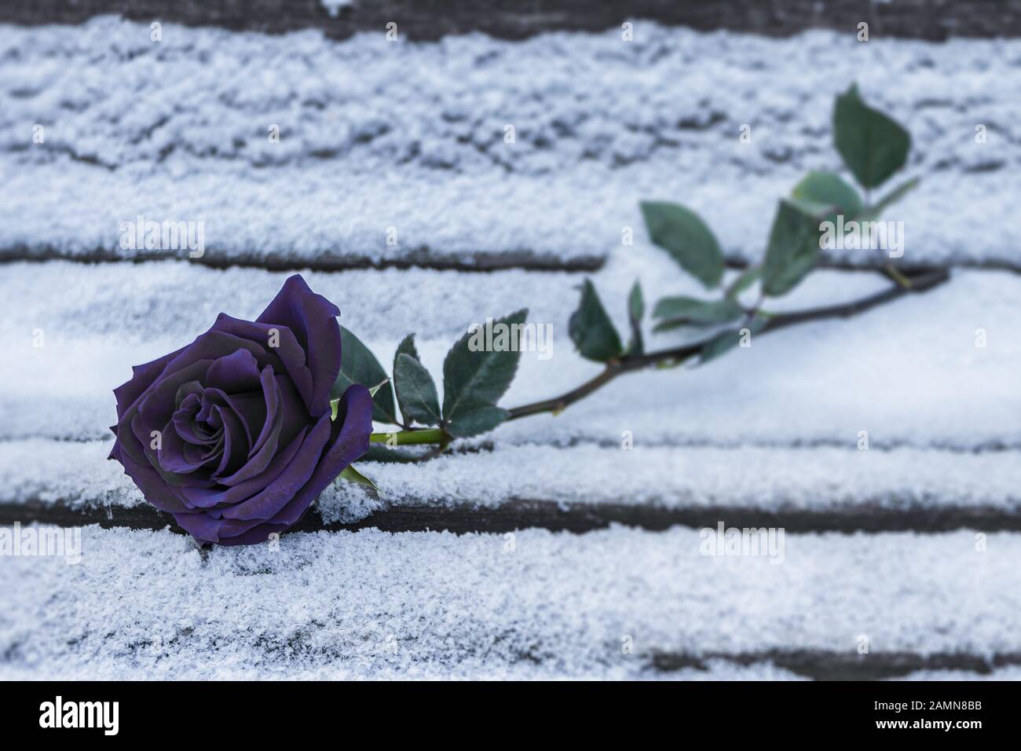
**Find the depth of the green leaf @ (479, 375). (Unit: centimeters) Reply in plain English.**
Maybe 32.0 cm.

**Tell me how long the green leaf @ (479, 375) is, end to end. (Unit: centimeters) Reply in plain English.**
5.2 cm.

**Given the purple rose and the green stem @ (691, 350), return the one closer to the camera. Reply in plain English.**
The closer one is the purple rose.

**need width of the purple rose
(Unit: centimeters) Reply in plain English.**
8.1 cm or so.

